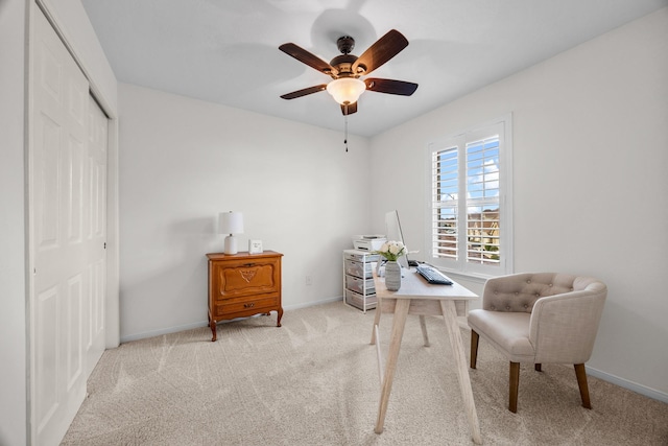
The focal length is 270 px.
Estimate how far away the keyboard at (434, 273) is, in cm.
199.6
